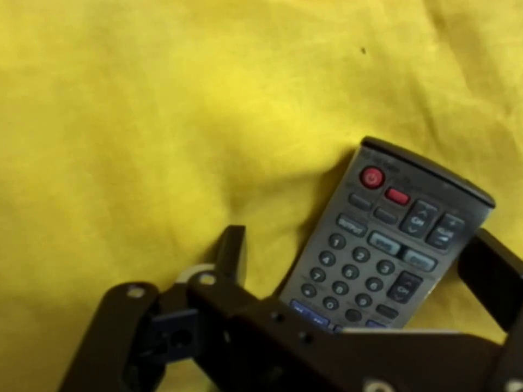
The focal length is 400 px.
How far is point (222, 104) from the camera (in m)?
0.13
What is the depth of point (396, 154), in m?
0.14
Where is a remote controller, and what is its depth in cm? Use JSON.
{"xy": [387, 239], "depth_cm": 14.6}
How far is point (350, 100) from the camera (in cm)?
15.5
